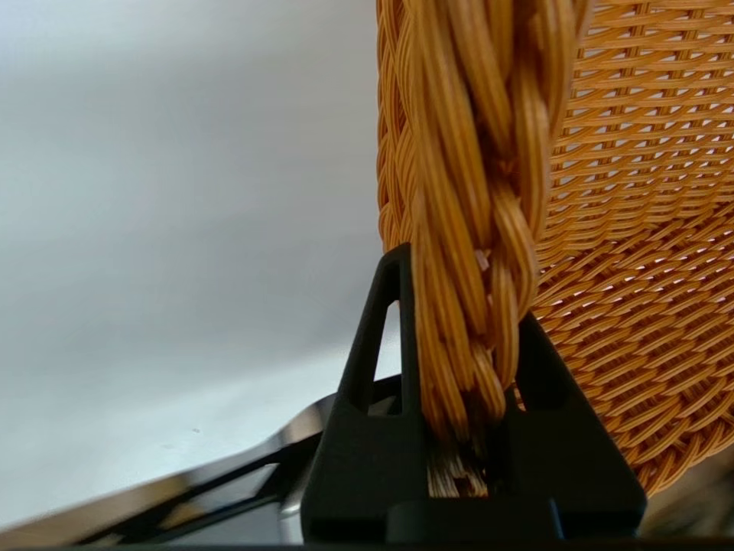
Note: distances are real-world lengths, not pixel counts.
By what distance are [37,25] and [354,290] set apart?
0.581 ft

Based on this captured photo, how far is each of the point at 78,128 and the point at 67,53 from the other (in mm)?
27

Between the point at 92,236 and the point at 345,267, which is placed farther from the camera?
the point at 345,267

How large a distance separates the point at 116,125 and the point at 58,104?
0.065ft

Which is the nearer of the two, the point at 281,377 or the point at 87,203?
the point at 87,203

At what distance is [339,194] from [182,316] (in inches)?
3.90

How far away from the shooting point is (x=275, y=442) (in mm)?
307

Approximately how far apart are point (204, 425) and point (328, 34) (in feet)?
0.700

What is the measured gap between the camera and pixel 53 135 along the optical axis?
0.201m

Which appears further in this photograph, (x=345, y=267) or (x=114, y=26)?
(x=345, y=267)

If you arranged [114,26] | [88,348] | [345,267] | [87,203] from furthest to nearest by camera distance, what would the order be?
[345,267], [88,348], [87,203], [114,26]

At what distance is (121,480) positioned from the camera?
10.84 inches

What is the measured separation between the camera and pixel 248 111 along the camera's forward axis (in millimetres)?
225

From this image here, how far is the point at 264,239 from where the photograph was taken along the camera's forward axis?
0.826 ft

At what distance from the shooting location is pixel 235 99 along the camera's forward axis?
220mm

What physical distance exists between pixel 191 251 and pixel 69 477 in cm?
13.6

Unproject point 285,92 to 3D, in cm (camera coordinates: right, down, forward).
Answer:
(-3.6, -8.3, 22.7)

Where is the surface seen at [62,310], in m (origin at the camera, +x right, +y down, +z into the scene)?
(-0.134, 0.016, 0.228)

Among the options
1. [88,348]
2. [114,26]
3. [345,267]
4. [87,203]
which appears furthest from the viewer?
[345,267]

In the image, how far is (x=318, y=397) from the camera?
305 millimetres

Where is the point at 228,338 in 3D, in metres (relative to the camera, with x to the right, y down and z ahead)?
(-0.072, 0.033, 0.266)

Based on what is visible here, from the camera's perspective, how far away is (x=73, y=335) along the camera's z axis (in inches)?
9.25

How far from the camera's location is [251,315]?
265 millimetres
